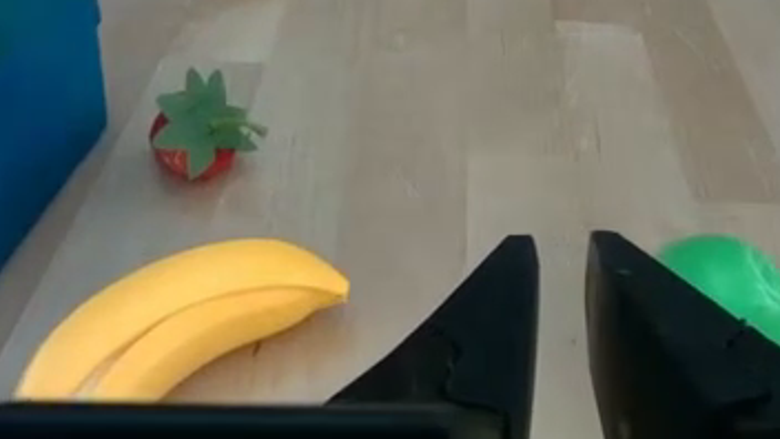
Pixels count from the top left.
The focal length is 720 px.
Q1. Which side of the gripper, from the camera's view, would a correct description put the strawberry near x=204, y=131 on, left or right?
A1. left

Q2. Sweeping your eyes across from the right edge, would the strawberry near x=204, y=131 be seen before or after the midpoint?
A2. after

